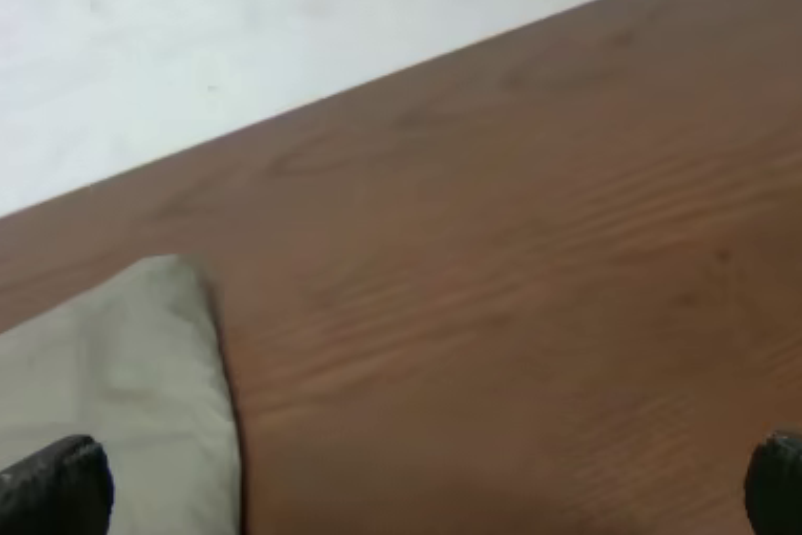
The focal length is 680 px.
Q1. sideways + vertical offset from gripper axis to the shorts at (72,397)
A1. 17.5 cm to the left, then 14.8 cm down

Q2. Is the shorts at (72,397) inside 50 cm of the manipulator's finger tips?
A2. yes

